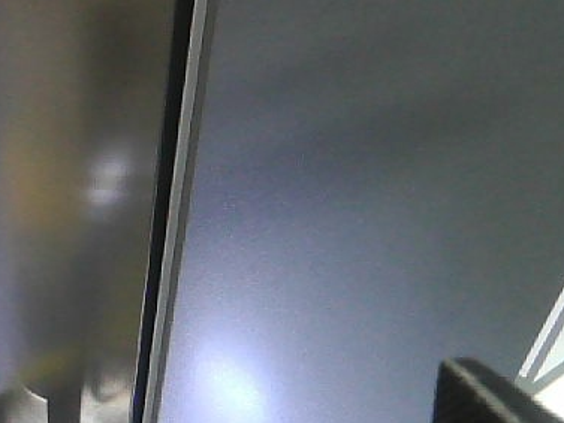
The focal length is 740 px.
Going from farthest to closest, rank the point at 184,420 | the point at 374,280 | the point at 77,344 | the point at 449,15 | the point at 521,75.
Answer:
the point at 77,344 > the point at 184,420 > the point at 374,280 > the point at 521,75 > the point at 449,15

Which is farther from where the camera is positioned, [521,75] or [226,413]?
[226,413]

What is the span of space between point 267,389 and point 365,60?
0.353 metres

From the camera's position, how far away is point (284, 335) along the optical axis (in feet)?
2.476

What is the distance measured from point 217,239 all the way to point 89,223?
212 mm

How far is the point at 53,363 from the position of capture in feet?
3.290

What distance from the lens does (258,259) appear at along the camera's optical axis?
70.7 centimetres

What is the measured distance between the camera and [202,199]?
0.624 metres

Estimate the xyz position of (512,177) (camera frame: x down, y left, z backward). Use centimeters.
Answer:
(-2.9, -19.7, -66.5)

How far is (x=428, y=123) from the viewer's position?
23.10 inches

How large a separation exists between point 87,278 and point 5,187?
0.222 m

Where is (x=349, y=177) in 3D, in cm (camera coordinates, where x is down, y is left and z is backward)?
(-3.1, -6.0, -67.5)

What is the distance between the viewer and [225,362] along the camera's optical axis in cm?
76.4

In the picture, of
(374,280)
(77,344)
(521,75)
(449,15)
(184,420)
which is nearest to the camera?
(449,15)

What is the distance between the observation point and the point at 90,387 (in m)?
0.920

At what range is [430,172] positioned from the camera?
0.614 metres

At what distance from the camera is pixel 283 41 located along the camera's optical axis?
583mm

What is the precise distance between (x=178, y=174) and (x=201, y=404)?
0.914 ft

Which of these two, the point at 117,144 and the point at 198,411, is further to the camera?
the point at 198,411

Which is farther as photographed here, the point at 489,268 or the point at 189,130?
the point at 489,268

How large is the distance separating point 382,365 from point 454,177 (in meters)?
0.244

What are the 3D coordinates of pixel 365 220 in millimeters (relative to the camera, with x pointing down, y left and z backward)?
(8, -72, -650)

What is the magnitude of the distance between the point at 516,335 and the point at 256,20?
43.8 cm
